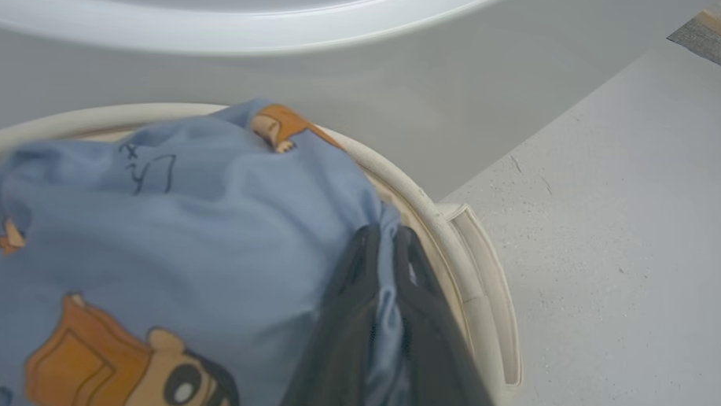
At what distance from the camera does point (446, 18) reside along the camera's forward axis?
0.615ft

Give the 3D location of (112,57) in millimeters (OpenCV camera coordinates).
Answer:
(-125, -74, 202)

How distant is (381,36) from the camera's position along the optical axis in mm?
197

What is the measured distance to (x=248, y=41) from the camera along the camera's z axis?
0.20 metres

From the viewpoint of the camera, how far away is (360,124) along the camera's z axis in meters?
0.28

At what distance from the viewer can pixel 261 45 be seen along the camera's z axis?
8.10 inches

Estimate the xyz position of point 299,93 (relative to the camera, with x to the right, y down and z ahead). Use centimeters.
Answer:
(-3.6, -6.6, 23.5)

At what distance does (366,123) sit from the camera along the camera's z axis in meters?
0.28

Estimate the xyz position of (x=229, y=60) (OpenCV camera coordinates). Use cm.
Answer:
(-6.8, -7.5, 20.8)

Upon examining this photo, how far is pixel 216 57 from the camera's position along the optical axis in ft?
0.68

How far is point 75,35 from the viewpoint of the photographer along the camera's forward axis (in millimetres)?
193

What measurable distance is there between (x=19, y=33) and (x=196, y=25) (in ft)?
0.26

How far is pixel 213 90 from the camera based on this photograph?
0.23m
